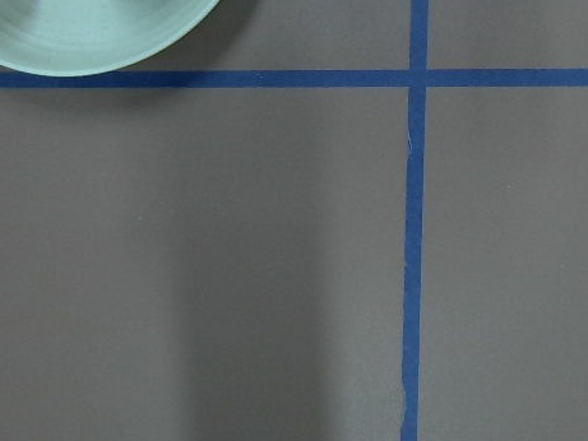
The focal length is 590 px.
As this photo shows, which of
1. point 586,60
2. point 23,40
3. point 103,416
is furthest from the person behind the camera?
point 103,416

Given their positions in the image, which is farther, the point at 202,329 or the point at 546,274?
the point at 202,329

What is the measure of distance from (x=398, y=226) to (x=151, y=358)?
0.175 metres

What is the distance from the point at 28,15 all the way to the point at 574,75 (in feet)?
1.063

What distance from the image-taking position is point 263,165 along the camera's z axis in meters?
0.357

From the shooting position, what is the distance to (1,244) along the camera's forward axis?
15.20 inches

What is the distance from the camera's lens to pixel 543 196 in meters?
0.333

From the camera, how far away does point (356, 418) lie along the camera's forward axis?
0.360 meters

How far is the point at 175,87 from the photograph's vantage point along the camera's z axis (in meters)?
0.362

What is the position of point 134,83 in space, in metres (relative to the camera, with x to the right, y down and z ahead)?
(-0.097, -0.084, 0.365)

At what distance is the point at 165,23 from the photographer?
34.2 centimetres

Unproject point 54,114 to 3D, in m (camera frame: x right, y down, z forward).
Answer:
(-0.148, -0.066, 0.375)

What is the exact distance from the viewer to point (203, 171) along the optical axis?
0.363 meters

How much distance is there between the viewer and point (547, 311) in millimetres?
338

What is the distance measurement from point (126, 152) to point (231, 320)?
12.2 cm

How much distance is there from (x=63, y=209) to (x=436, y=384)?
0.254 metres

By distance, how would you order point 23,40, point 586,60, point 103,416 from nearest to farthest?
1. point 586,60
2. point 23,40
3. point 103,416

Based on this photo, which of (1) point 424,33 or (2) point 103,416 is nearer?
(1) point 424,33

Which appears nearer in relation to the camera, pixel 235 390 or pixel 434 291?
pixel 434 291

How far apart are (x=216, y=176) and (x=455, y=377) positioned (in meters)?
0.189

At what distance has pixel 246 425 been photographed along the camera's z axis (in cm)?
37.1

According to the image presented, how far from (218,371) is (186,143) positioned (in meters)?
0.142

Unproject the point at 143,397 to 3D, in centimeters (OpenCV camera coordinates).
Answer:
(-9.4, 11.1, 37.9)
